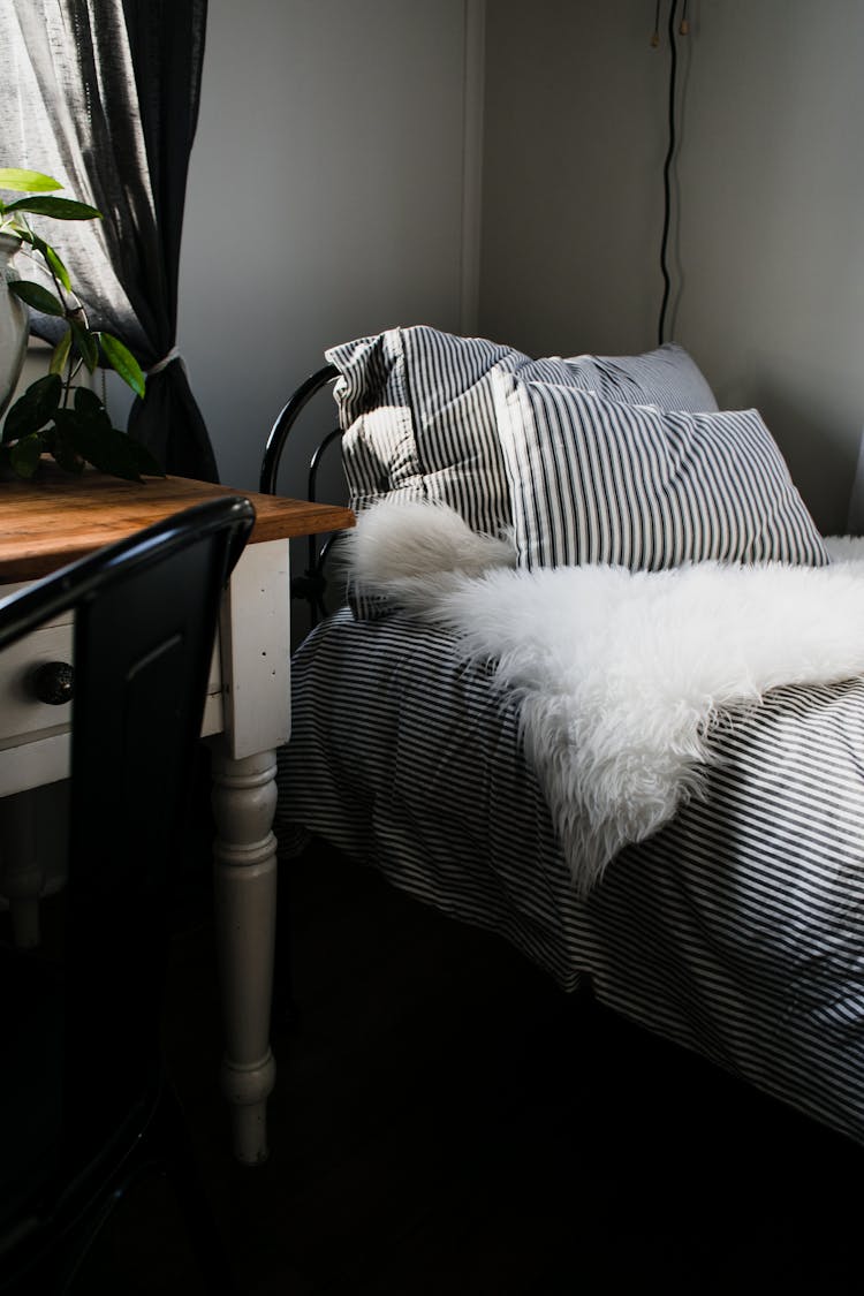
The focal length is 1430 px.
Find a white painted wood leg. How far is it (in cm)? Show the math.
Location: (248, 936)
Opposite edges: (243, 757), (248, 1161)
Apparent size = sqrt((248 - 243)^2 + (1161 - 757)^2) = 404 px
Real size ≈ 53.4 cm
Distance from the camera = focal length * real size / apparent size = 1430 * 53.4 / 404 = 189.0 cm
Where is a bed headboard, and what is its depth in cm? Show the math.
Location: (271, 476)
Opposite edges: (300, 385), (310, 623)
Apparent size = sqrt((310 - 300)^2 + (623 - 385)^2) = 238 px
Real size ≈ 41.4 cm
Distance from the camera = focal length * real size / apparent size = 1430 * 41.4 / 238 = 248.7 cm
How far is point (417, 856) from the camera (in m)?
2.024
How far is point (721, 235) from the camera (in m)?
2.873
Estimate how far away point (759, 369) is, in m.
2.883
